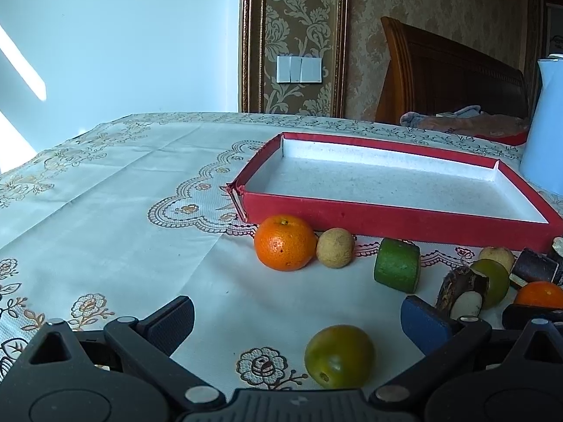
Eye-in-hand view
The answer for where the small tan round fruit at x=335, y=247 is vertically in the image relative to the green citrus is up.
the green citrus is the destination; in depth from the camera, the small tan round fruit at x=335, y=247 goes closer
